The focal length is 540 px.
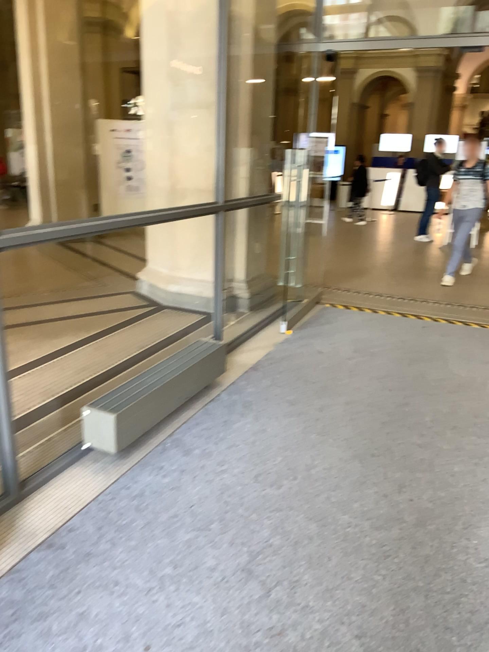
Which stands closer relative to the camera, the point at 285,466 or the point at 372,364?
the point at 285,466

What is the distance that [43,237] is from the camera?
7.66ft

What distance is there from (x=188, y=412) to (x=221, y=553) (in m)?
1.23

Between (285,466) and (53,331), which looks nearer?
(285,466)

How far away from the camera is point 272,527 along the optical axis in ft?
7.51

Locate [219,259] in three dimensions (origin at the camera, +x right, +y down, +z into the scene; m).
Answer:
(-0.19, -0.47, 4.00)

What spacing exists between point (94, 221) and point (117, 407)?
92 centimetres

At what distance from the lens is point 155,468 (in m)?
2.68

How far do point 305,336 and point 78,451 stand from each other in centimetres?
243

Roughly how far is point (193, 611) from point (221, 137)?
9.60 feet

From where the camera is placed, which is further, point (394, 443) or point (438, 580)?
point (394, 443)

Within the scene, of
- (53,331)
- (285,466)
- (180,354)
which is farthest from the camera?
(53,331)

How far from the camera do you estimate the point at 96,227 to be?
2590 millimetres

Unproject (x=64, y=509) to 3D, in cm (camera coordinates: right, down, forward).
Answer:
(-79, 80, 236)

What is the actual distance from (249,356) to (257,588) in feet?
7.80

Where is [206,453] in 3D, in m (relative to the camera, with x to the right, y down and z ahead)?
(-0.20, 0.67, 2.83)

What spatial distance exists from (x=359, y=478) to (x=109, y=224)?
1.74 meters

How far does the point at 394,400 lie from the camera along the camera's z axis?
353 centimetres

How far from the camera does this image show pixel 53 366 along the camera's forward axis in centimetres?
385

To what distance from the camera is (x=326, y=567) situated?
2.07 m

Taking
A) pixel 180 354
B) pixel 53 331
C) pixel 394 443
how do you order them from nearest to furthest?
1. pixel 394 443
2. pixel 180 354
3. pixel 53 331

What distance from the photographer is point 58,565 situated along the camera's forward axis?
2.05 m

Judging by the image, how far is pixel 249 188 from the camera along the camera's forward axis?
4.72 m
